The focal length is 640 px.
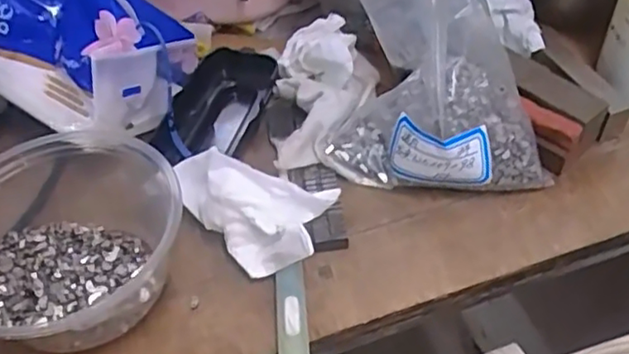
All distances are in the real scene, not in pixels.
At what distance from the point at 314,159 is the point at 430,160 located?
0.071 metres

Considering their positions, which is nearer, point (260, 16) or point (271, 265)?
point (271, 265)

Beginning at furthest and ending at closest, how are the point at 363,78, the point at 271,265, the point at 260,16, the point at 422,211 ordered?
the point at 260,16, the point at 363,78, the point at 422,211, the point at 271,265

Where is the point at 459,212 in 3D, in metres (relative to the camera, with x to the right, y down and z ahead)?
(0.080, 0.020, 0.352)

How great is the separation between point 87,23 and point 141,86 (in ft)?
0.150

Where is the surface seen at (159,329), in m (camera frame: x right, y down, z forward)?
(-0.078, 0.076, 0.319)

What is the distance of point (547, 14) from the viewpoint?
449 millimetres

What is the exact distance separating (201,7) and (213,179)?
175mm

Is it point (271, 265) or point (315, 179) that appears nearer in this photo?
point (271, 265)

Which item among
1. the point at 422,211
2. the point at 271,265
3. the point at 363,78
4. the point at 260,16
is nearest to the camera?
the point at 271,265

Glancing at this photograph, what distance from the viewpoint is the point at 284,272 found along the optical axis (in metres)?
0.322

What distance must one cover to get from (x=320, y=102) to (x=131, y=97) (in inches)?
4.27

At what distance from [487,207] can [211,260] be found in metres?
0.154

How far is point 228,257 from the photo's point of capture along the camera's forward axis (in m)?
0.339

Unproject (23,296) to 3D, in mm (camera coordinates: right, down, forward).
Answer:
(-134, 55, 293)

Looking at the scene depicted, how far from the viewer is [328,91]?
14.68 inches

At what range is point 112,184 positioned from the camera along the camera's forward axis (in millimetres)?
384

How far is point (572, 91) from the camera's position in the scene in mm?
374

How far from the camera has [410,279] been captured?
0.324 m

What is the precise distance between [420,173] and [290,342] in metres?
0.113

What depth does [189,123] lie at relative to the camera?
1.319ft

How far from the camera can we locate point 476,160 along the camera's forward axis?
332 mm

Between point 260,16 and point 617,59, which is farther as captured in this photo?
point 260,16
